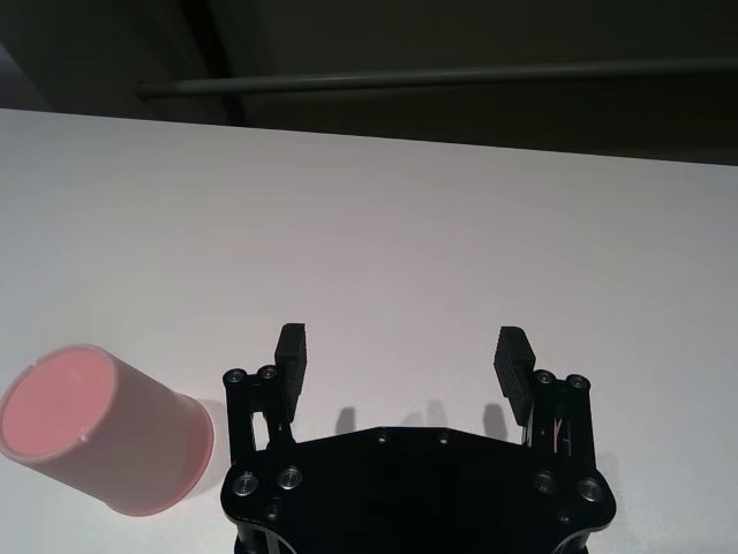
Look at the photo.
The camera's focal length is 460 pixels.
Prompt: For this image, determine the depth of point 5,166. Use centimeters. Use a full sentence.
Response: The depth of point 5,166 is 44 cm.

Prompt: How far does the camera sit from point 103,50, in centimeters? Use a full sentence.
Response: Seen from the camera, point 103,50 lies at a depth of 63 cm.

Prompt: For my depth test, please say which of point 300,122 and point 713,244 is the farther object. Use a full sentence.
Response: Of point 300,122 and point 713,244, the one farther from the camera is point 300,122.

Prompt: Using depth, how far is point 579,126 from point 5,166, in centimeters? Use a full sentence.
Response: The distance from point 579,126 to point 5,166 is 89 cm.

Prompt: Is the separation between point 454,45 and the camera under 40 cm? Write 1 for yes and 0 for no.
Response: 0

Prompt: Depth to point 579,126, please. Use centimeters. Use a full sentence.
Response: The estimated depth of point 579,126 from the camera is 87 cm.

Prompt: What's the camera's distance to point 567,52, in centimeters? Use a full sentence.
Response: Measured from the camera, point 567,52 is 78 cm away.

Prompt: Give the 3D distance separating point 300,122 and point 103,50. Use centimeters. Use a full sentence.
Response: The direct distance between point 300,122 and point 103,50 works out to 40 cm.

